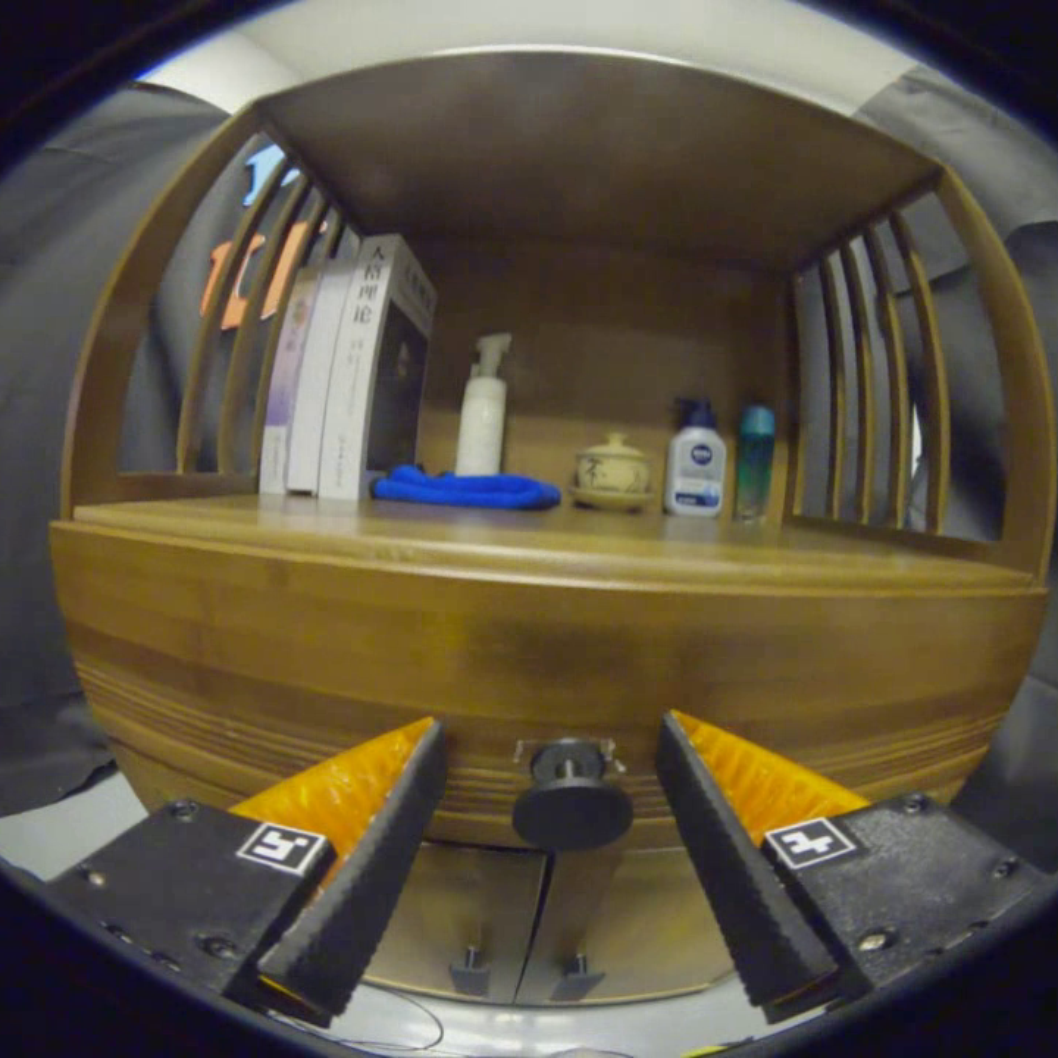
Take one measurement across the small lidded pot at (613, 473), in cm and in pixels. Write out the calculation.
Actual span ≈ 8.6 cm
Edges: (575, 467), (650, 474)
Apparent span = √((650 - 575)² + (474 - 467)²) = 75 px
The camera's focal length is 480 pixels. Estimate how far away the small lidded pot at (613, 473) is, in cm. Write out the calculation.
Depth = focal length × actual span / apparent span = 480 × 8.6 / 75 = 55.0 cm
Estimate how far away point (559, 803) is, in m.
0.117
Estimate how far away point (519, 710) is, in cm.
15.5
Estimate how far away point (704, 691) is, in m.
0.157
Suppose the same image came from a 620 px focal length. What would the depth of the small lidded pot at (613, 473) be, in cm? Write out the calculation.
Depth = focal length × actual span / apparent span = 620 × 8.6 / 75 = 71.1 cm
